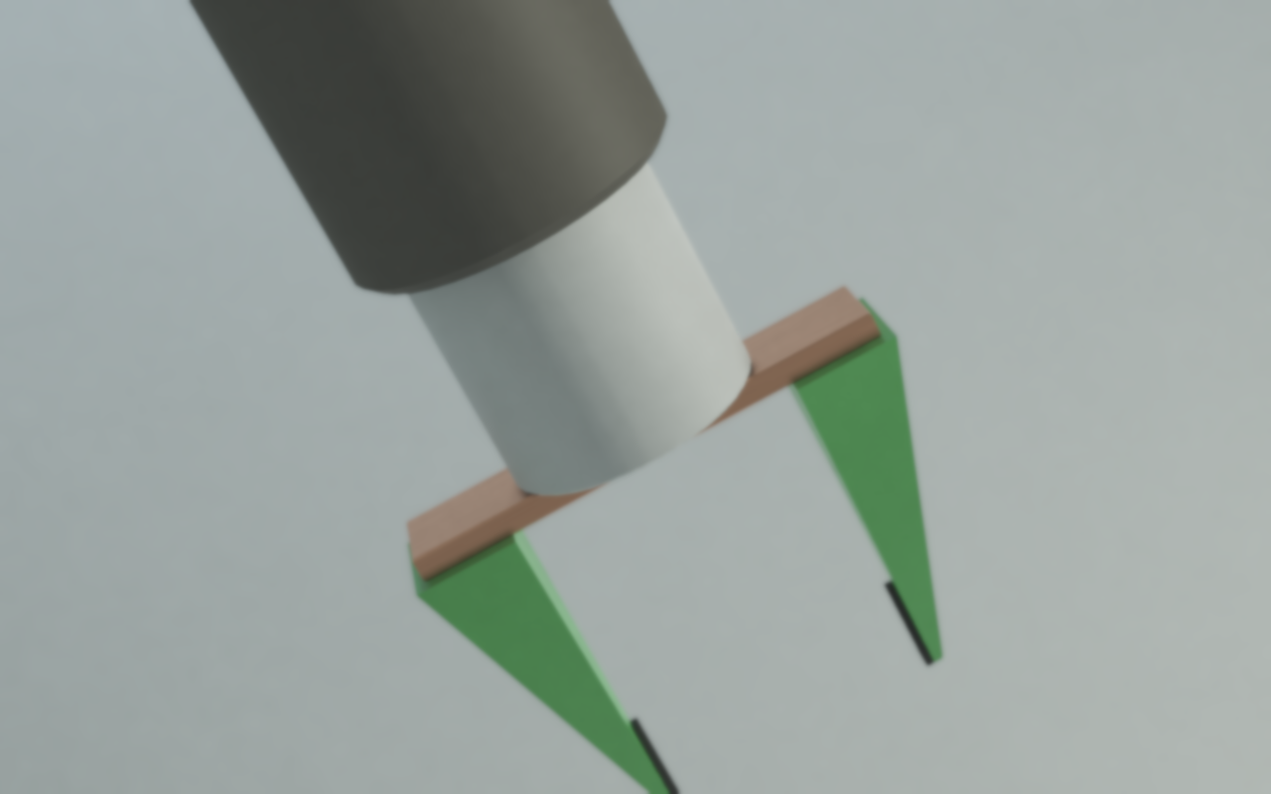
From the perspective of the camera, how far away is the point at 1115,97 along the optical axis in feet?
3.82

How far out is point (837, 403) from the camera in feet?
1.66

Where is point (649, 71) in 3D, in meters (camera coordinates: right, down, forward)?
(0.007, -0.159, 1.174)

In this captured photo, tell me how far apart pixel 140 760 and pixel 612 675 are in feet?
0.61

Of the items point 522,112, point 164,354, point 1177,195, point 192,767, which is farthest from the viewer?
point 1177,195

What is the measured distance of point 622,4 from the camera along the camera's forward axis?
120.6 cm

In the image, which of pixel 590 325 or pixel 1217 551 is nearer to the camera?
pixel 590 325

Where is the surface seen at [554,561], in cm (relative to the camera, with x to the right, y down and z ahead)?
(-3.3, 6.7, 98.5)

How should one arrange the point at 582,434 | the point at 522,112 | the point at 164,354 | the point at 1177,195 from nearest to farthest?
the point at 522,112 → the point at 582,434 → the point at 164,354 → the point at 1177,195

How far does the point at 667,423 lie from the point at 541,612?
2.16 inches

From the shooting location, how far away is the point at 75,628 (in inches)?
37.86

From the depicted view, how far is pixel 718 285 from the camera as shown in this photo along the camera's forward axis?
1084 millimetres

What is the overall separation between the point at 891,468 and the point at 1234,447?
54.9cm

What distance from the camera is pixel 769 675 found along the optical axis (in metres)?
0.95

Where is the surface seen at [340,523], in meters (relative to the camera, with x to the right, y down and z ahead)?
(-0.123, 0.053, 0.996)

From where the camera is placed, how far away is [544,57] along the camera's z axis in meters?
0.46

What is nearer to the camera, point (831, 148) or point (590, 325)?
point (590, 325)

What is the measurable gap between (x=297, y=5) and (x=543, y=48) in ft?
0.15

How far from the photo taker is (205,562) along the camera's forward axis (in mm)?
983

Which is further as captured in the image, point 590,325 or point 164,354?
point 164,354

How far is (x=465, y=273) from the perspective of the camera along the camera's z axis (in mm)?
466

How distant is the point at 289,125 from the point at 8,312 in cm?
64.4

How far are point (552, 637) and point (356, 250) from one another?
3.86 inches
